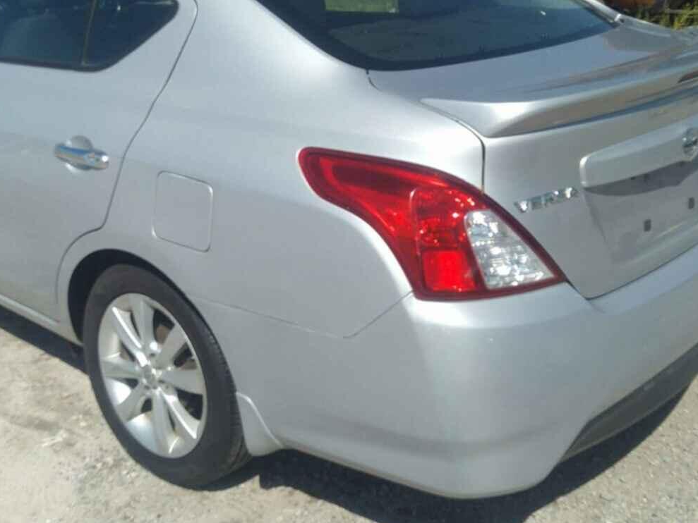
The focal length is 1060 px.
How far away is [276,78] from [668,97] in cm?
103

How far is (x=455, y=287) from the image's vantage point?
240cm

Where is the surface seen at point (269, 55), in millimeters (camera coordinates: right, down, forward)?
(-210, -542, 2749)

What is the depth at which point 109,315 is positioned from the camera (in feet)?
10.4

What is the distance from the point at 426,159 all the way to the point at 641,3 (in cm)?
773

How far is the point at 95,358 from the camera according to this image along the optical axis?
3.28m

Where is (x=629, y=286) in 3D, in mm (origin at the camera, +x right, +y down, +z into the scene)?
(703, 62, 2715)

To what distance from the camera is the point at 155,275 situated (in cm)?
294

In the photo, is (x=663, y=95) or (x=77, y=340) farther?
(x=77, y=340)

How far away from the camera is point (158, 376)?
10.1 feet

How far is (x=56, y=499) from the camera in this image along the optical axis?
3.15 metres

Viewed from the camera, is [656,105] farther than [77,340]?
No

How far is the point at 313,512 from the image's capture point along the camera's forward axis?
3107 millimetres

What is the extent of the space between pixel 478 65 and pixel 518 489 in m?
1.10

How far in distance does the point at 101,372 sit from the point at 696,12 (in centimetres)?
667

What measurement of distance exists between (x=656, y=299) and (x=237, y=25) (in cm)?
131

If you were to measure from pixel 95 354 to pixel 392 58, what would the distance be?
1323 millimetres

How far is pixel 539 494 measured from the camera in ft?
10.5

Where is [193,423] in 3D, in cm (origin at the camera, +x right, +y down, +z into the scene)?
(-45, 47, 305)

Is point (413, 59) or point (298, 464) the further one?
point (298, 464)

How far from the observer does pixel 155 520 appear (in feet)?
10.0
